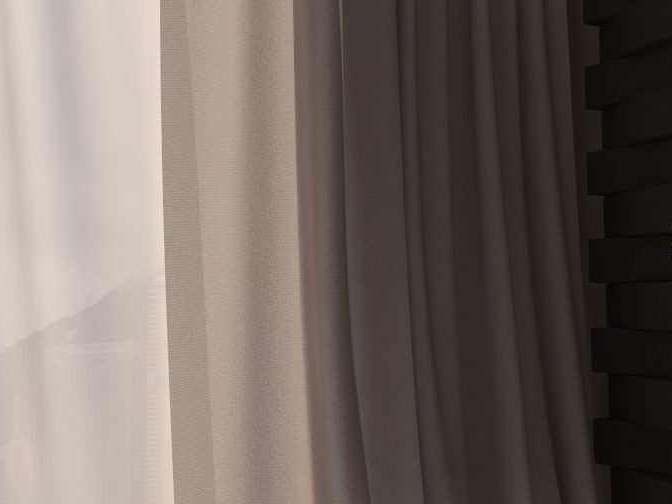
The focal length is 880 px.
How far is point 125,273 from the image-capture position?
1.53m

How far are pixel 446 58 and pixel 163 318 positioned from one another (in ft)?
2.62

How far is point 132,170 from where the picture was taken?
1.54 metres

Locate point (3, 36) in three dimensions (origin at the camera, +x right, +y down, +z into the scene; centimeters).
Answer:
(-52, -34, 145)

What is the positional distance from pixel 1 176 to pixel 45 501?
1.68 feet

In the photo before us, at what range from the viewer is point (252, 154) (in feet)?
5.35

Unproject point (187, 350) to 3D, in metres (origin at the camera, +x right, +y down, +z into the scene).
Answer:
(-0.25, 0.17, 1.57)

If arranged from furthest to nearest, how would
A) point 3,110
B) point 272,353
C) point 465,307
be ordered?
1. point 465,307
2. point 272,353
3. point 3,110

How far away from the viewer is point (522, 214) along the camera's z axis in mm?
1919

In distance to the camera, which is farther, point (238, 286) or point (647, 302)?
point (647, 302)

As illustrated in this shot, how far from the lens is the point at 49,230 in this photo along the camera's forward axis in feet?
4.96

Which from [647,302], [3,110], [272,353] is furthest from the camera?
[647,302]

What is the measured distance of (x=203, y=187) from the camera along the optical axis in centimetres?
159

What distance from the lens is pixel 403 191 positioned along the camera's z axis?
175cm

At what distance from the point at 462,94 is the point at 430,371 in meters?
0.64

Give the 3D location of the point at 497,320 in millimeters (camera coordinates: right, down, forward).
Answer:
(330, 141, 1785)

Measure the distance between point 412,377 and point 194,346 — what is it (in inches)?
16.6

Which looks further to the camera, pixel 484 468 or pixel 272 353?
pixel 484 468

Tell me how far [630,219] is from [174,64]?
98cm

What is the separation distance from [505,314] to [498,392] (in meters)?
0.16

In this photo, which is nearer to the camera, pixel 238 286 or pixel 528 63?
pixel 238 286

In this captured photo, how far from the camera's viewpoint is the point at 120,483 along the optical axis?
1532 millimetres

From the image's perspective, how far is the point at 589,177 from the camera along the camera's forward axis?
1943mm
